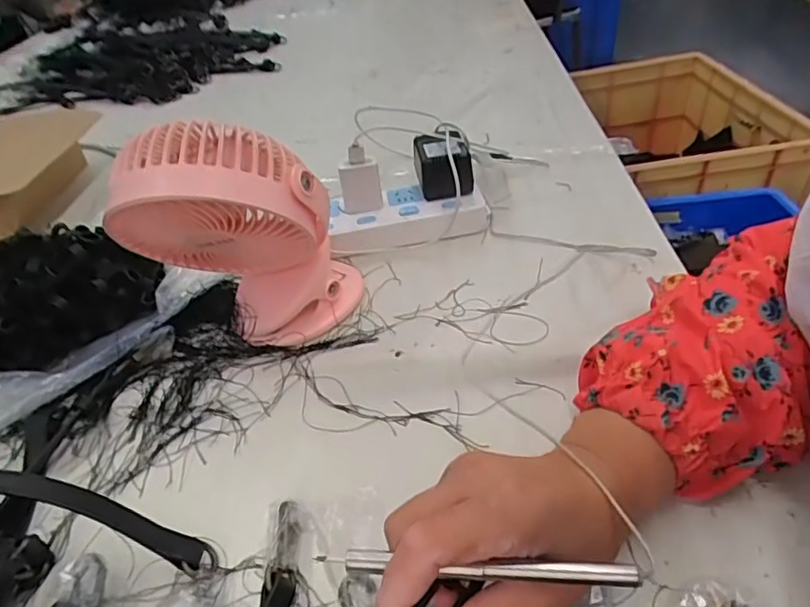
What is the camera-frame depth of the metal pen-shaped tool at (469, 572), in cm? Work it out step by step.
Edge pixels: (314, 558), (642, 579)
Physical size parallel to the image plane: about 14.1 cm
Size in pixels = sqrt((642 - 314)^2 + (579 - 558)^2) = 329 px
Focal length: about 570 px
Depth = focal length * physical size / size in pixels = 570 * 14.1 / 329 = 24.4 cm
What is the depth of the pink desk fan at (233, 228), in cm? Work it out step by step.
Edge pixels: (131, 141), (354, 310)
Physical size parallel to the image plane: about 21.0 cm
Size in pixels = sqrt((354 - 131)^2 + (310 - 141)^2) = 280 px
Depth = focal length * physical size / size in pixels = 570 * 21.0 / 280 = 42.8 cm
